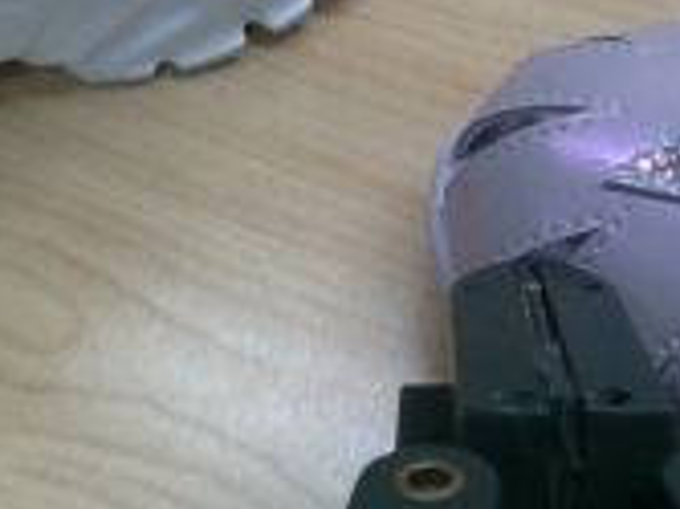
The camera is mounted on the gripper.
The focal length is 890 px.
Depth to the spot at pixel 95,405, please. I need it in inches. ~5.2in
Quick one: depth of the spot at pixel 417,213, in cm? ~14.8cm
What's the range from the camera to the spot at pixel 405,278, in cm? ~14.2cm
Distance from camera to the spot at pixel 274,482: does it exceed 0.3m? no
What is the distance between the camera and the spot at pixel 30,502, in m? ~0.126m
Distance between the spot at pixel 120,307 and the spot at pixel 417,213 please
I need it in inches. ~1.9in
